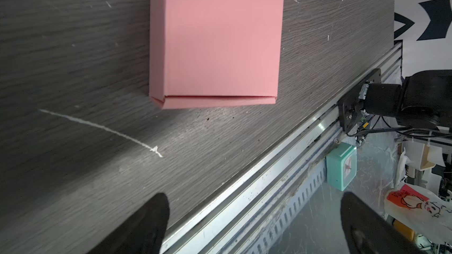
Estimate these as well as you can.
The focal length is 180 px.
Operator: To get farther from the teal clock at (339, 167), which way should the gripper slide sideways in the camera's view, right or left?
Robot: left
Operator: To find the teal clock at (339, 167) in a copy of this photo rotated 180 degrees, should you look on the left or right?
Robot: left
